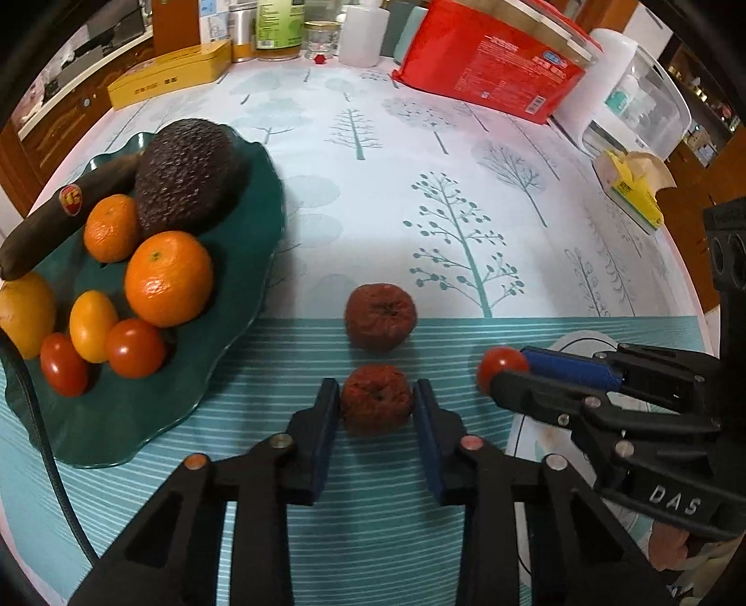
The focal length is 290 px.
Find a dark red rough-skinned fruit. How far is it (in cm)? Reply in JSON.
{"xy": [376, 394], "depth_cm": 10.5}
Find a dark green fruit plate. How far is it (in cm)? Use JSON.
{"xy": [138, 415], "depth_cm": 8.8}
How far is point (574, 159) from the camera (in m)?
0.321
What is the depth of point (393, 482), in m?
0.116
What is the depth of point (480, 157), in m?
0.236
